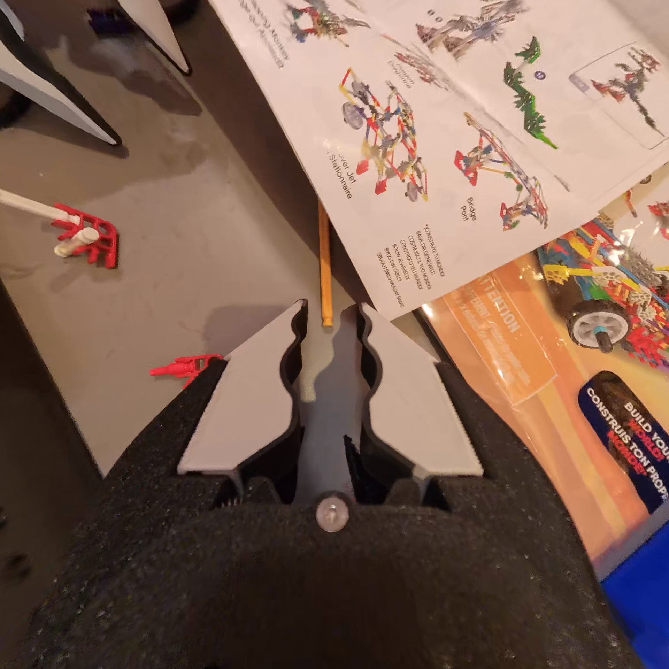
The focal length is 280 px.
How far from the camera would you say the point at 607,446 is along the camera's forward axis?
14.2 centimetres

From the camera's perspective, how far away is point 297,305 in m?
0.127

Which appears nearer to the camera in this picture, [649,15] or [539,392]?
[539,392]

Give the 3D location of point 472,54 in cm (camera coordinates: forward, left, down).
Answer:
(17.3, -8.5, -17.3)

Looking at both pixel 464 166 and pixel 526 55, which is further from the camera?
pixel 526 55

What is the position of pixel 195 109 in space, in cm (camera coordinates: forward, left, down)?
(16.3, 8.1, -13.1)

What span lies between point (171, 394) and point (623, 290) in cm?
26.0

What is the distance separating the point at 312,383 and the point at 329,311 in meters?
0.039

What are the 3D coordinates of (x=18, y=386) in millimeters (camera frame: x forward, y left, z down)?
(127, 143, 24)

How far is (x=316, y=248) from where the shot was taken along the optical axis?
158 mm

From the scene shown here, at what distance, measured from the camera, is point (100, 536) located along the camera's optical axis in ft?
0.168

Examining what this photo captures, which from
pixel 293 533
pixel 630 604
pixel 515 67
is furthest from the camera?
pixel 515 67

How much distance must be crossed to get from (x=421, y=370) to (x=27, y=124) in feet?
0.797

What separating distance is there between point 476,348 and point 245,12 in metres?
0.180

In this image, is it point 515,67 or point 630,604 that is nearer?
point 630,604

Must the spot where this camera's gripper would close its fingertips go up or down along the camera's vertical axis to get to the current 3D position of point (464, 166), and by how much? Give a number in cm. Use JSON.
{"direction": "up", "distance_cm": 6.5}

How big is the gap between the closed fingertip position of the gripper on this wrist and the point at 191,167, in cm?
11.4

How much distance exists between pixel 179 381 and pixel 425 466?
0.420 feet

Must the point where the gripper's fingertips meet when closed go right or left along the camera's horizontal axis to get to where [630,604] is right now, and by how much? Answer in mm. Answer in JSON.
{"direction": "right", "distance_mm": 137}

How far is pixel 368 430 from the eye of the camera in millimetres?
72

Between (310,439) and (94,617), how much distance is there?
0.108 meters

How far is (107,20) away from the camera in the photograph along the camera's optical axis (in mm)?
160

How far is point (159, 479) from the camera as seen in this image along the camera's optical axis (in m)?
0.060

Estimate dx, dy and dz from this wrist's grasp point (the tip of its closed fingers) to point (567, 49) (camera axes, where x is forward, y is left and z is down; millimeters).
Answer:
(24, -146, -164)

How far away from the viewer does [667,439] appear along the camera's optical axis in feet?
0.475

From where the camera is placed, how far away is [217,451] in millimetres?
66

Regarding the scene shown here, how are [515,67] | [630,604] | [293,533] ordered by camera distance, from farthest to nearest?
1. [515,67]
2. [630,604]
3. [293,533]
